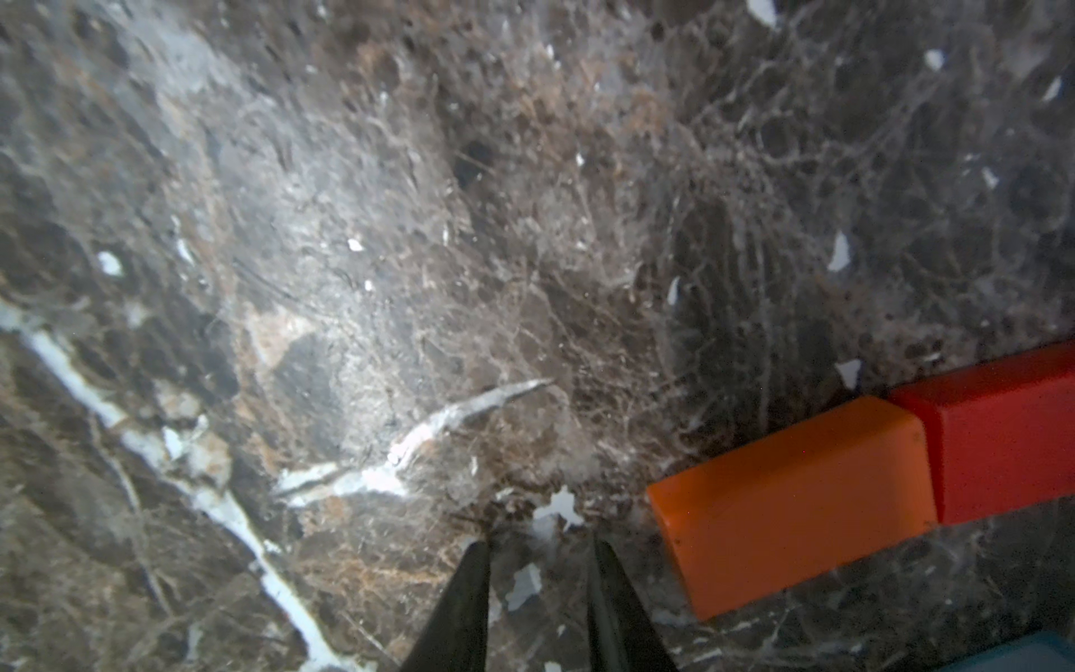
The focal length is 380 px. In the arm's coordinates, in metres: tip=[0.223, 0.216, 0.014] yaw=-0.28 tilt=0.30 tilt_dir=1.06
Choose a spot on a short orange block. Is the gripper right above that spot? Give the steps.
Short orange block: at (819, 495)
Spot straight below the gripper: (533, 543)
Offset right in the picture ~ 0.064 m
Offset up in the picture ~ 0.020 m
Picture right, in the arm's axes = (cos(yaw), sin(yaw)) = (cos(-0.28), sin(-0.28)) = (0.961, -0.276)
Picture up, in the arm's axes = (-sin(yaw), cos(yaw)) = (0.276, 0.961)
Move = offset right * picture right + offset up * picture up = 0.064 * (0.961, -0.276) + 0.020 * (0.276, 0.961) = (0.067, 0.002) m
Target = tip + move = (0.223, 0.216) + (0.067, 0.002) = (0.290, 0.218) m
Distance to move = sqrt(0.067**2 + 0.002**2) = 0.067 m
Lined up (within 0.02 m)? 0.067 >= 0.02, so no
